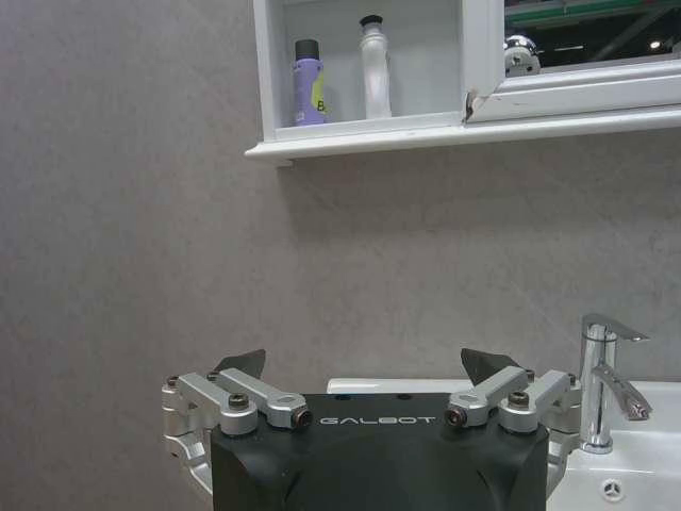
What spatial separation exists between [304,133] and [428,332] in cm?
36.5

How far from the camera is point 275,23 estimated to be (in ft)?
1.981

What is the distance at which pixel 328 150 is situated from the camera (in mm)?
555

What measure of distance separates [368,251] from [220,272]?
26.6cm

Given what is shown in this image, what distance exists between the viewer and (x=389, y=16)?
0.627 meters

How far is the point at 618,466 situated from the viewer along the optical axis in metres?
0.542

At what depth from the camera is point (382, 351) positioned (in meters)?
0.699

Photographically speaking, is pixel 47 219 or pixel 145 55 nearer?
pixel 145 55

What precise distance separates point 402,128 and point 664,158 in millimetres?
378

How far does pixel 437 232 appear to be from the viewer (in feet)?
2.147

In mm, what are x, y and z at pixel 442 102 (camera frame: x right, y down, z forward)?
(153, -243, 639)

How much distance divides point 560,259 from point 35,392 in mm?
1024

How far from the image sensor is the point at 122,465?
84.0cm

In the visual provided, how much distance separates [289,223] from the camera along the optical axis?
0.700 m

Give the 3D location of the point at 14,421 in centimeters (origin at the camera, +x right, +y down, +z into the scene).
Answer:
(-69.3, 33.8, 86.8)

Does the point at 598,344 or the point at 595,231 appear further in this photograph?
the point at 595,231

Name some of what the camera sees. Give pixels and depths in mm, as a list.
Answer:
- tap (602,381): 538 mm

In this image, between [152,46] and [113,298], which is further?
[113,298]
